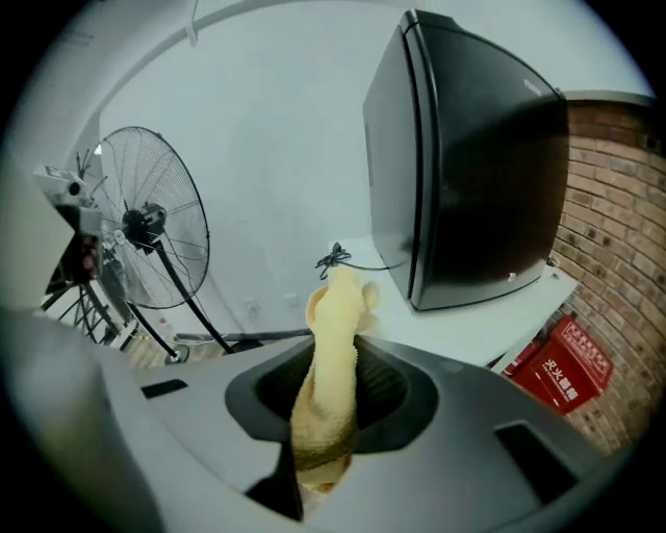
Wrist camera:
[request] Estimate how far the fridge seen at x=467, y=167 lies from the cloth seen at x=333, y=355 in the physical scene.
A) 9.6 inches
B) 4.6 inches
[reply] A
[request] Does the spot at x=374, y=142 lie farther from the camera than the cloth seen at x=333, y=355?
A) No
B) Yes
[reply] B
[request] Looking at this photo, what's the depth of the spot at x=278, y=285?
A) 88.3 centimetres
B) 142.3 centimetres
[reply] A
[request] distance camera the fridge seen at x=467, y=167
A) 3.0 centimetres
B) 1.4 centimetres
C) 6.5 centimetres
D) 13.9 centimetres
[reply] D
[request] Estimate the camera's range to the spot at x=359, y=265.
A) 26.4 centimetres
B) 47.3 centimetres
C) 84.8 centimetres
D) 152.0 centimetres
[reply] B
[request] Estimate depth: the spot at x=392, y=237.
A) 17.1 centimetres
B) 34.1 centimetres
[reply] B
